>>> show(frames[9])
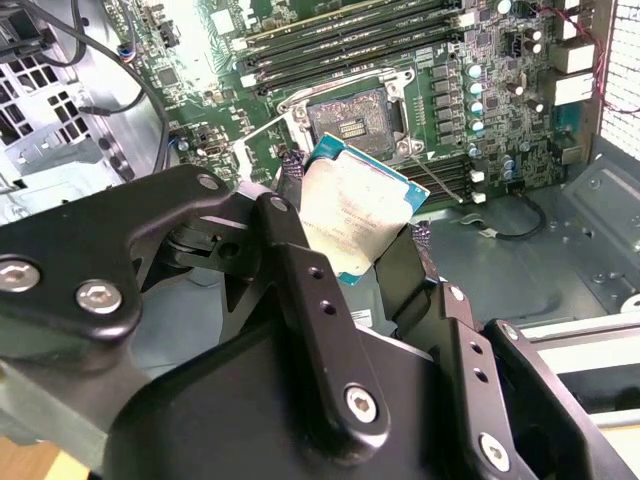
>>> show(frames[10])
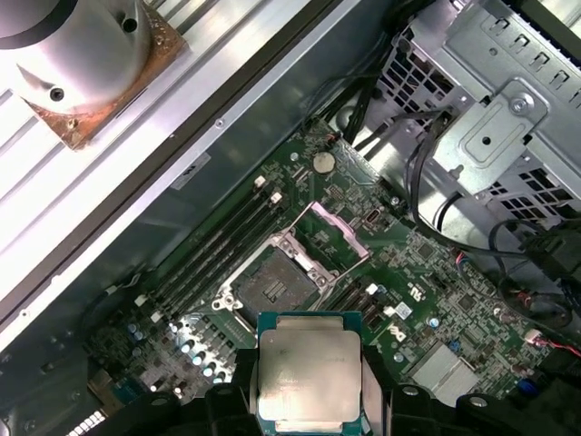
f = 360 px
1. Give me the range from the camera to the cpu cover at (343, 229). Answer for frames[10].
32.6 centimeters
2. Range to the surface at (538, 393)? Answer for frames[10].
30.0 centimeters
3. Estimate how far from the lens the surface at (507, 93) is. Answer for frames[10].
25.3 centimeters
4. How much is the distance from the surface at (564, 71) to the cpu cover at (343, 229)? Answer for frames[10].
19.9 centimeters
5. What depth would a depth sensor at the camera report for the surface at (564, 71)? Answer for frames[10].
25.3 centimeters
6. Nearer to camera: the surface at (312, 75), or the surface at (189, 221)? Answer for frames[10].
The surface at (312, 75)
